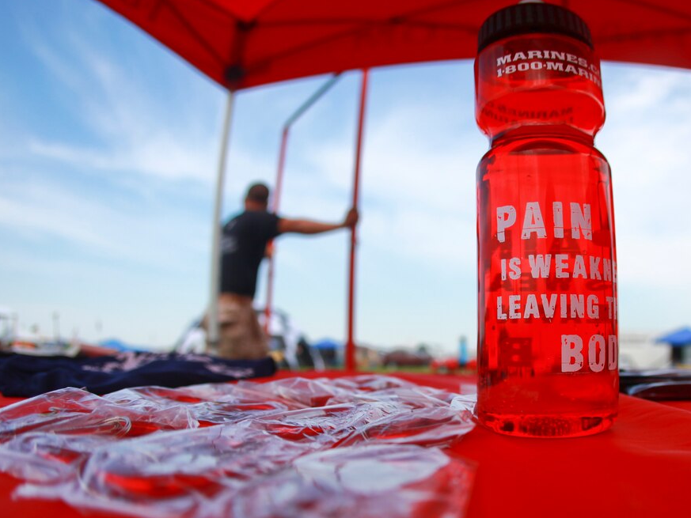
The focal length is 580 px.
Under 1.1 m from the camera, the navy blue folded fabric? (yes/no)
yes
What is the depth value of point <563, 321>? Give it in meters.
0.323
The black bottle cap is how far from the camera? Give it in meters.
0.347
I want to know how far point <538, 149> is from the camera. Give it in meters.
0.345
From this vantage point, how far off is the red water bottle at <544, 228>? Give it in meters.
0.330
